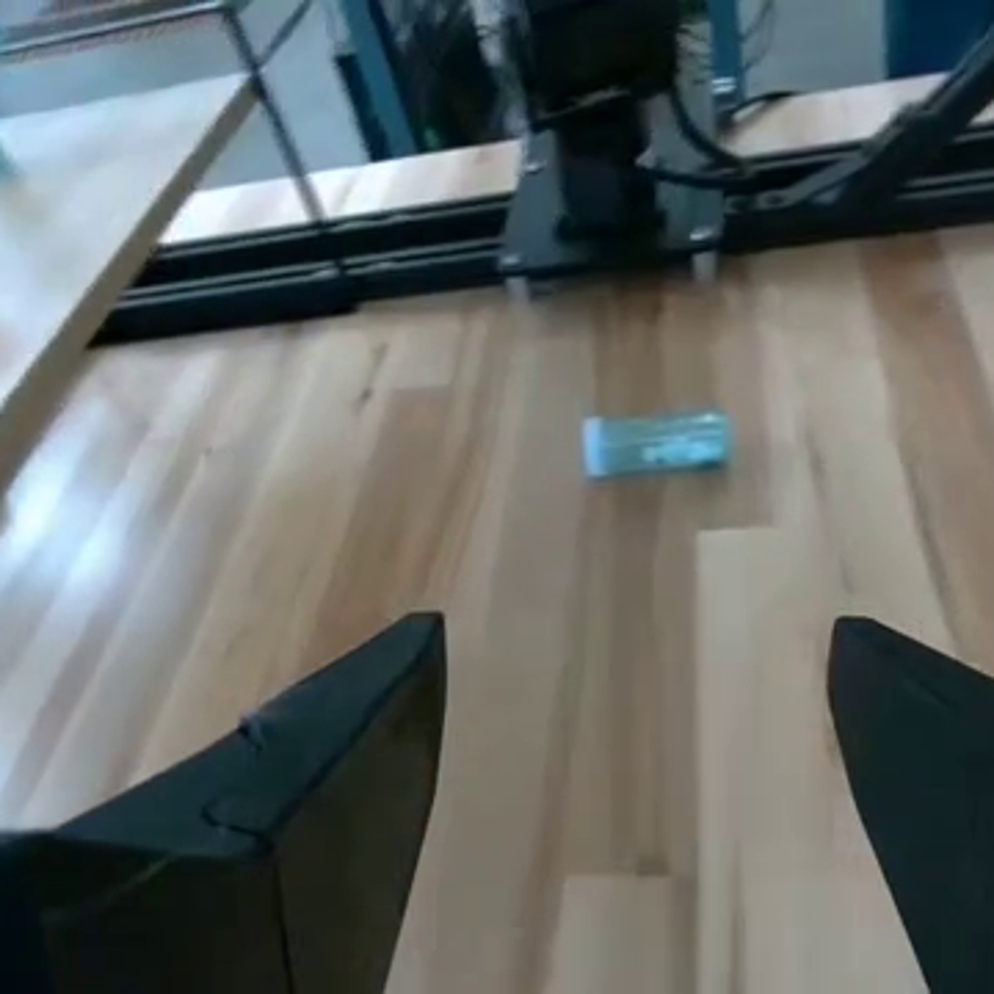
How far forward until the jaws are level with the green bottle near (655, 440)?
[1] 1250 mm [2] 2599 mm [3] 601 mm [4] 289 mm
4
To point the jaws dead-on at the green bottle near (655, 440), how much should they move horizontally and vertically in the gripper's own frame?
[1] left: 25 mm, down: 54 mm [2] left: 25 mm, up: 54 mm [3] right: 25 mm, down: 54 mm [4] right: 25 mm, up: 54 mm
3
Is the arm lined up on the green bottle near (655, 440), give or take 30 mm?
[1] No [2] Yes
1
